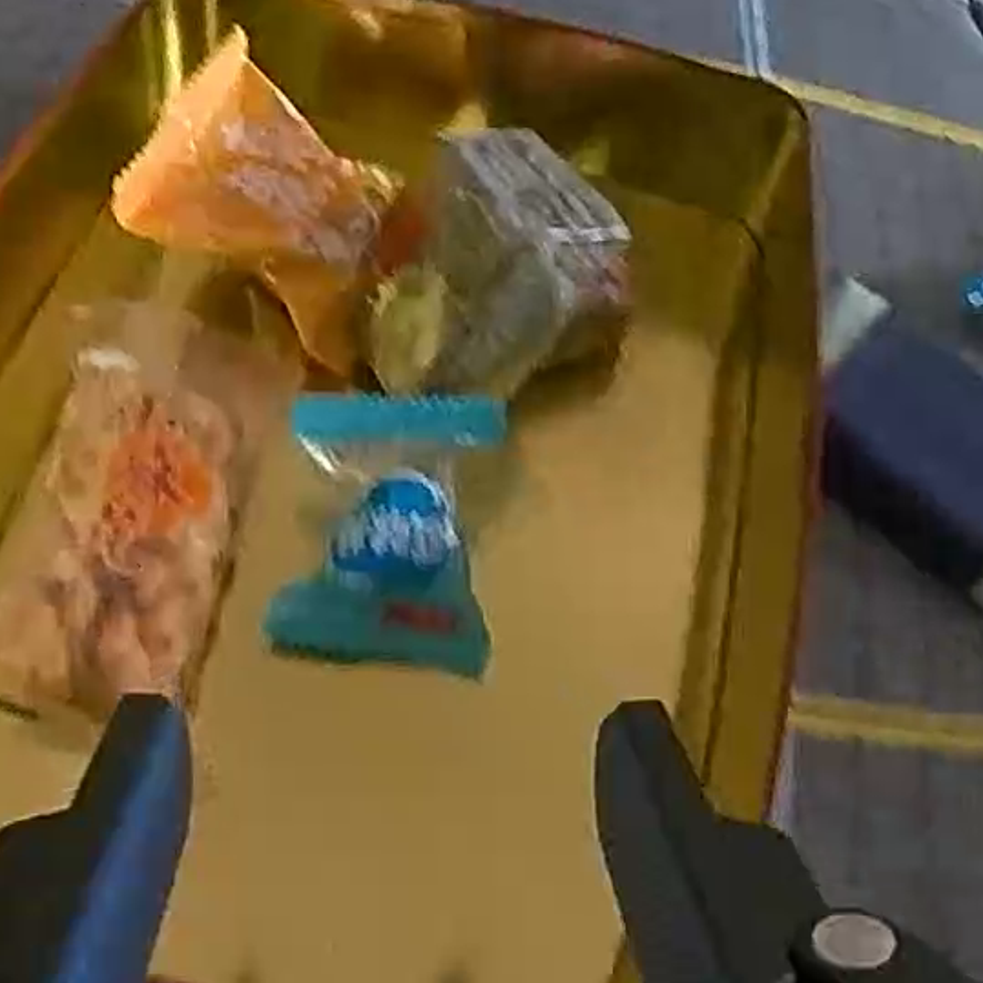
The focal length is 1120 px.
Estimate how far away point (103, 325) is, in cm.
24.7
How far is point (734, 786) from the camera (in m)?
0.182
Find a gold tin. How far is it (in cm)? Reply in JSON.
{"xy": [788, 444], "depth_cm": 21.5}
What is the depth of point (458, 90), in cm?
29.4
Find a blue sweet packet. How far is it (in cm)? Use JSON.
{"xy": [393, 544], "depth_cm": 20.9}
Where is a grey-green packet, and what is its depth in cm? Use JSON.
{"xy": [520, 261], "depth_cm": 21.3}
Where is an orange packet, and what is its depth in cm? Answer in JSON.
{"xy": [256, 188], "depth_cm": 26.0}
